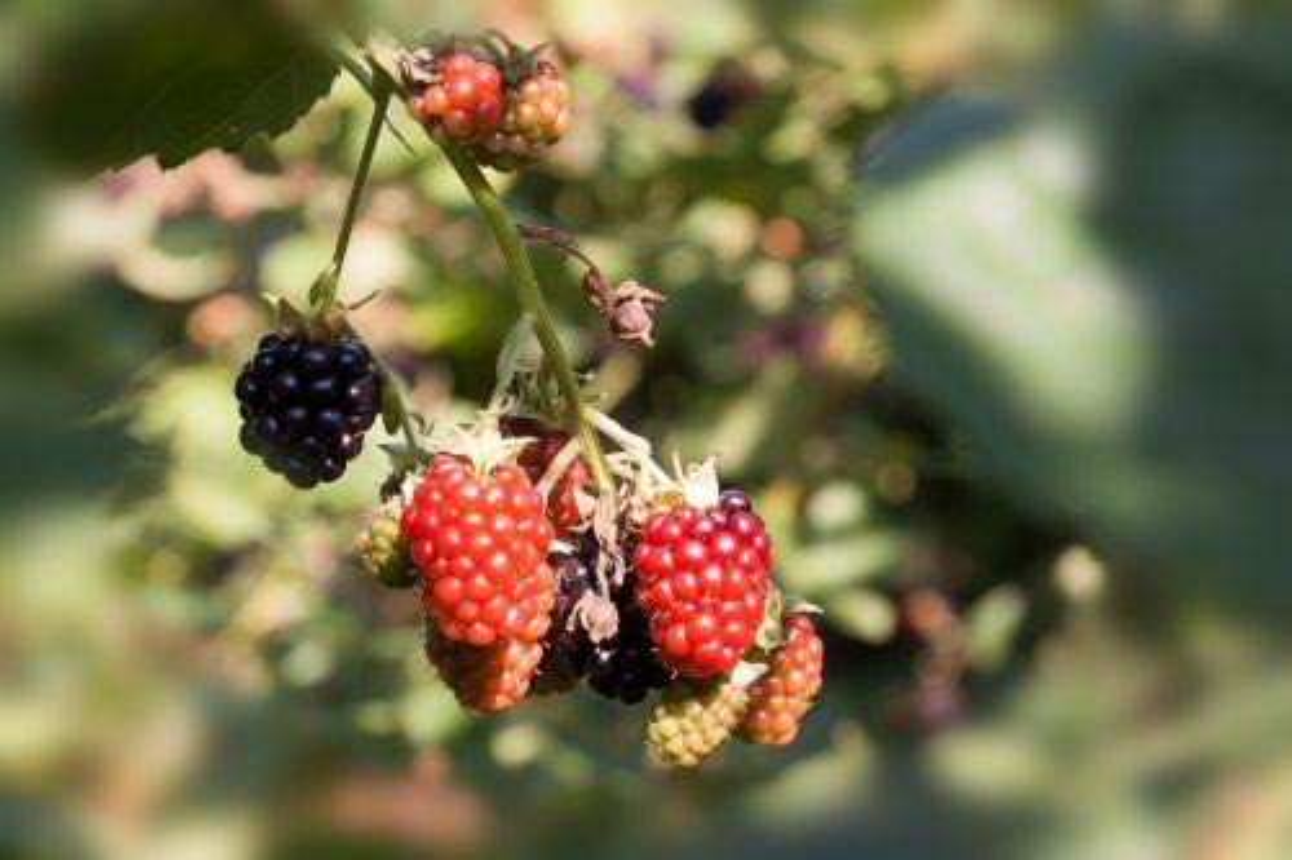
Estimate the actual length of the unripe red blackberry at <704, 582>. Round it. 0.02 m.
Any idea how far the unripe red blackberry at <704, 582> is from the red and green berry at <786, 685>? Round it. 0.02 m.
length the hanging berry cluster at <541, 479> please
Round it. 0.09 m.
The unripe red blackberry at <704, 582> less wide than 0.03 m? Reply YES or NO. YES.
